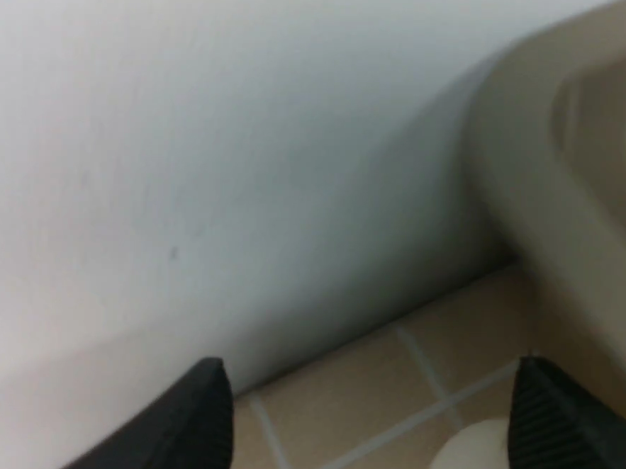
depth of pixel (30, 458) (metres)	0.166
distance pixel (51, 392) to pixel (62, 50) (metres)	0.087
straight-line distance pixel (567, 40) to pixel (483, 458) (metres)	0.115
how much farther pixel (483, 458) is than pixel (62, 50) (metres)	0.086
measured distance pixel (118, 379) to pixel (30, 458) (metres)	0.033
pixel (567, 40) camera distance (metres)	0.135
deeper object, pixel (51, 392) vs pixel (308, 339)	pixel (308, 339)
